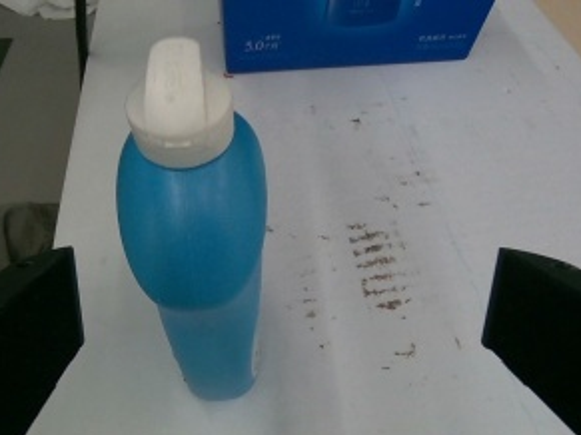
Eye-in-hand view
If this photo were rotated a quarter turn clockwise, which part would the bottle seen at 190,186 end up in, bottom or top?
Top.

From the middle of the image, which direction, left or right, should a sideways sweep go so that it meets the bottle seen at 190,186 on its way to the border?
Left.

